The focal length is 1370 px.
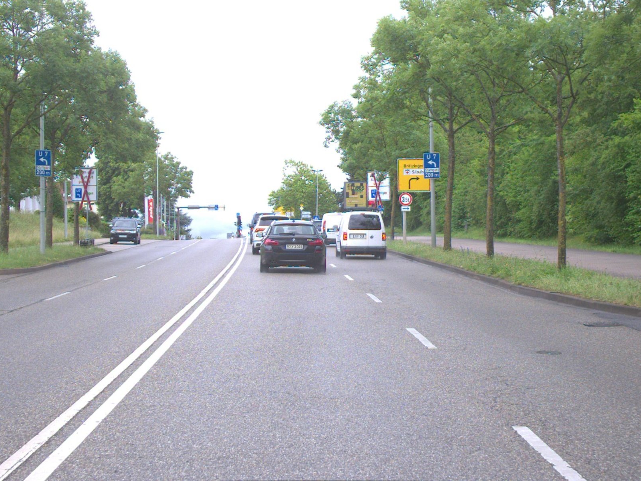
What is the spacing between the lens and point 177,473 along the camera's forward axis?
8.21 metres

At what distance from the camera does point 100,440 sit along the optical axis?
9.60 m

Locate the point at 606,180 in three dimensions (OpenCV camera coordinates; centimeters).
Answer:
(1074, -224, 5153)

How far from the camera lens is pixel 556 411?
36.7 feet

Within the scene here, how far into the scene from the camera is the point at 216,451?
9.10 meters

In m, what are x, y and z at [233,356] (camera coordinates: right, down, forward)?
(-0.96, 1.27, 15.10)

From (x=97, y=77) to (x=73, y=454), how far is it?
3806cm

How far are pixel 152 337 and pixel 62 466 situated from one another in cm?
902

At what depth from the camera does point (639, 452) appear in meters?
9.19

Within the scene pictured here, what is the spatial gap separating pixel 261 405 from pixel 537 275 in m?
19.7

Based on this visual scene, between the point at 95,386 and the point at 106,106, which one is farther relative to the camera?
the point at 106,106

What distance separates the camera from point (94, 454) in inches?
348

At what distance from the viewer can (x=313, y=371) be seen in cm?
1392

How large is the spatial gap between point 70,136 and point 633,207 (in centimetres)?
2422

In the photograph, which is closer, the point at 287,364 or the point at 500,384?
the point at 500,384

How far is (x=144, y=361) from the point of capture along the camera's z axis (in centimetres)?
1462

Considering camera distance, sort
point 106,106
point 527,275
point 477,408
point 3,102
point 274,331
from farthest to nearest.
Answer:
point 106,106 > point 3,102 > point 527,275 > point 274,331 > point 477,408

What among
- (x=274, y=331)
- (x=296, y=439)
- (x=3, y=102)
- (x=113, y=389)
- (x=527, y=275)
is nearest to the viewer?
(x=296, y=439)

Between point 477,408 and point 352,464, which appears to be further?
point 477,408

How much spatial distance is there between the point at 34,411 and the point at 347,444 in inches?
117

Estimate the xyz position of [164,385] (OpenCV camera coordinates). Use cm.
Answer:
(-142, 131, 1246)

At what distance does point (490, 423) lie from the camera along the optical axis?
1039 cm

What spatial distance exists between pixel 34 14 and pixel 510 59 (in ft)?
78.0
